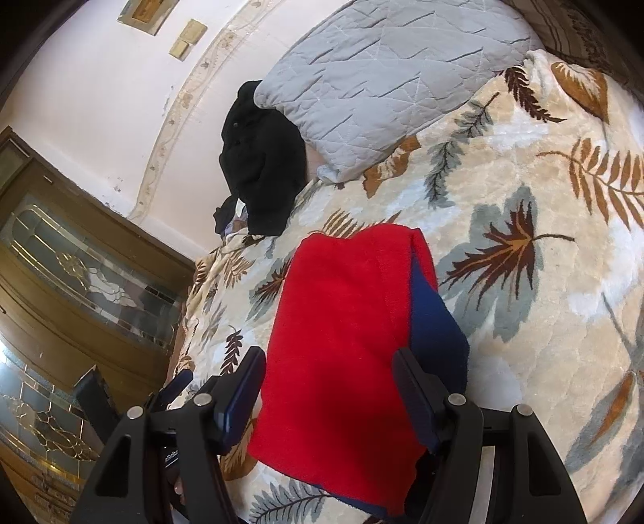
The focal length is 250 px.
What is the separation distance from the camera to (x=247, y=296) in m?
0.517

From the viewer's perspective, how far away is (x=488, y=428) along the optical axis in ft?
0.198

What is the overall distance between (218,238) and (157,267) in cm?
40.2

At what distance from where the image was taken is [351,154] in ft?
1.230

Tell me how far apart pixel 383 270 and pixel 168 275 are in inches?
53.79

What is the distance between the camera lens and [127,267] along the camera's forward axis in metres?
1.014

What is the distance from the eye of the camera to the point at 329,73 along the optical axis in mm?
335

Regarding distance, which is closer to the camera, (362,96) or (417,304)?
(417,304)

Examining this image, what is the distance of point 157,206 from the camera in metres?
1.093

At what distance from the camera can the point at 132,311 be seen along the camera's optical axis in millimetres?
975

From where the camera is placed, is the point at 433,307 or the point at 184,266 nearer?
the point at 433,307

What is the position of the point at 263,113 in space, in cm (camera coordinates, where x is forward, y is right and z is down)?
(61.5, -19.4, -52.8)

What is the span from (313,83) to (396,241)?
37.9 cm

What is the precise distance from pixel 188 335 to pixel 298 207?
22.82 inches

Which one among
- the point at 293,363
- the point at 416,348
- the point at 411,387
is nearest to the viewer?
the point at 411,387

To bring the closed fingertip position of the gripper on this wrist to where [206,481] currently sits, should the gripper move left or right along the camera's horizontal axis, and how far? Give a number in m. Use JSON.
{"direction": "left", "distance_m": 0.030}

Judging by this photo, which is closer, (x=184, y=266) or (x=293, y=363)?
(x=293, y=363)

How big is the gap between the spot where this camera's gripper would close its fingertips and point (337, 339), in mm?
63

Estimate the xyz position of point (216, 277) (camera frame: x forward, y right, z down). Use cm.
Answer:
(76.9, -36.7, -2.1)

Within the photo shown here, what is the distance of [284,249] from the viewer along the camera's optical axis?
502 millimetres

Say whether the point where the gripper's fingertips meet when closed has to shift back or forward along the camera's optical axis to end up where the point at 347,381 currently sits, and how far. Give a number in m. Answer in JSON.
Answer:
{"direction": "forward", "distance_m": 0.036}

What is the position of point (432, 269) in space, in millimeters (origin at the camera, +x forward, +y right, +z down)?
(217, 100, -14)

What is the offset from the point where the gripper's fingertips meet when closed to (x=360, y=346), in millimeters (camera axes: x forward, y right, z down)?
(48, 24, 9)

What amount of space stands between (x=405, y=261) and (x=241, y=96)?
746 millimetres

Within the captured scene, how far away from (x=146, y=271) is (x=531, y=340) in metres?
1.493

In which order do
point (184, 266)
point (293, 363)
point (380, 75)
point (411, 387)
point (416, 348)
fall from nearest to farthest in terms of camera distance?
point (411, 387) < point (416, 348) < point (293, 363) < point (380, 75) < point (184, 266)

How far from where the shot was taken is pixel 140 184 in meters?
0.962
